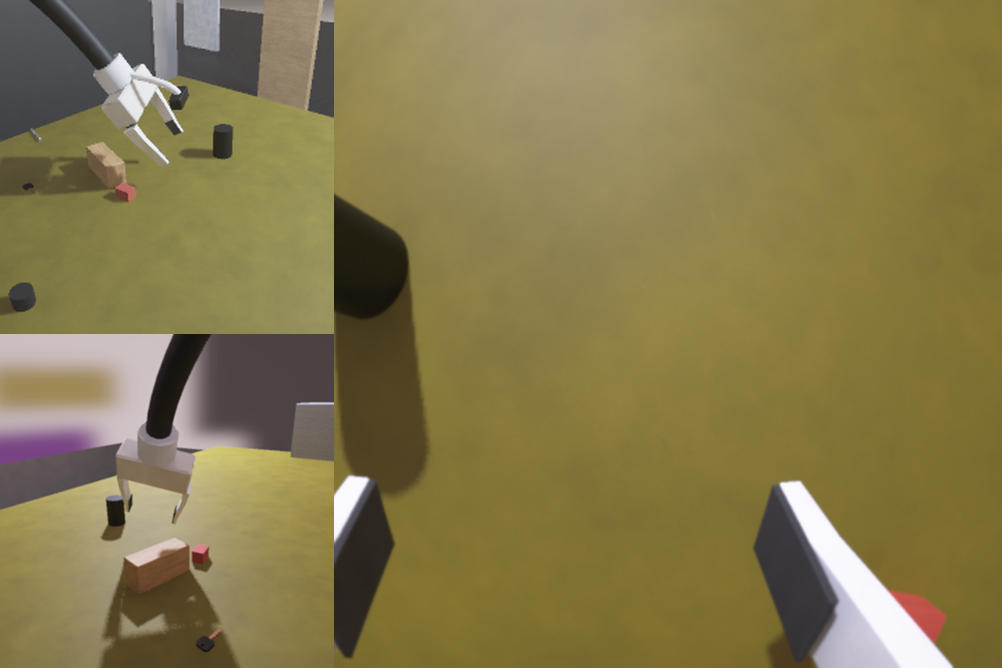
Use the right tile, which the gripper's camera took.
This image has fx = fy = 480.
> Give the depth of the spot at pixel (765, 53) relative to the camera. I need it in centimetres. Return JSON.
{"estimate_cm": 20.0}
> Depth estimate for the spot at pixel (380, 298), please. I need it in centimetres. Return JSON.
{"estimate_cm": 17.9}
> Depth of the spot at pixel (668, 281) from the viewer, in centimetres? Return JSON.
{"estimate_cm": 18.6}
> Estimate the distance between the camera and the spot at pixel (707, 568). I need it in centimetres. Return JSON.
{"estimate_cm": 16.9}
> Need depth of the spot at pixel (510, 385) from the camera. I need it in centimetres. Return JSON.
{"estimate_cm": 18.2}
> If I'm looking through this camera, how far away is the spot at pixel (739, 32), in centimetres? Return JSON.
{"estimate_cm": 20.2}
